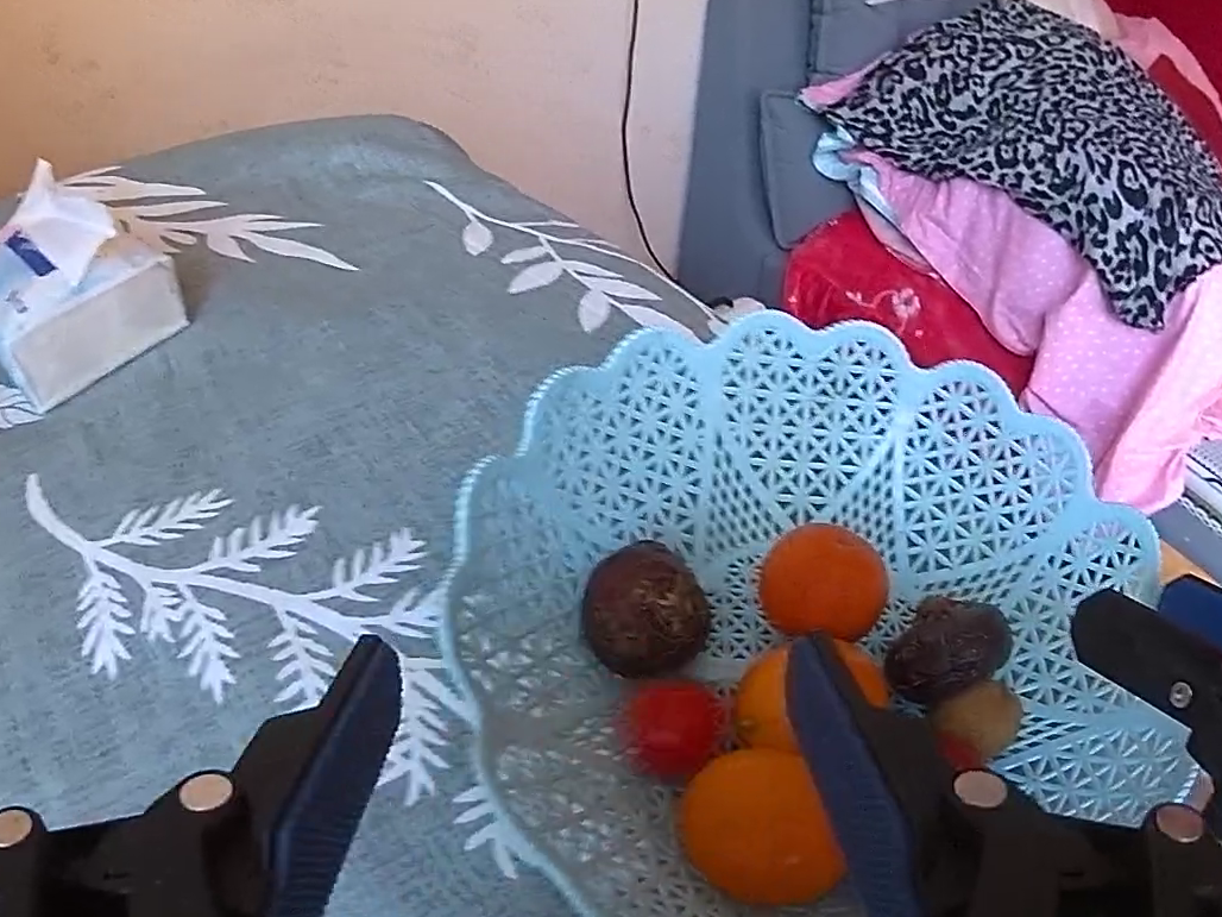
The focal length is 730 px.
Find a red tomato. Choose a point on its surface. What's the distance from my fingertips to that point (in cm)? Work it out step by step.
Where the fingertips would meet: at (590, 647), depth ≈ 13.1 cm
Red tomato: at (669, 720), depth ≈ 17.9 cm
Forward = object depth − fingertip depth = 17.9 − 13.1 = 4.8 cm
Right of the fingertips ≈ 2.0 cm
Down from the fingertips ≈ 3.3 cm
Distance = √(forward² + right² + down²) = √(4.8² + 2.0² + 3.3²) = 6.2 cm
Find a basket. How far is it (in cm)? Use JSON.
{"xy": [762, 429], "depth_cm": 25.3}
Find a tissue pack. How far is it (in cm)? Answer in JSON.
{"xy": [68, 295], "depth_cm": 25.4}
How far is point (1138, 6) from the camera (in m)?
2.150
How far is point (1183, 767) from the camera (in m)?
0.130
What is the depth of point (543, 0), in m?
1.125
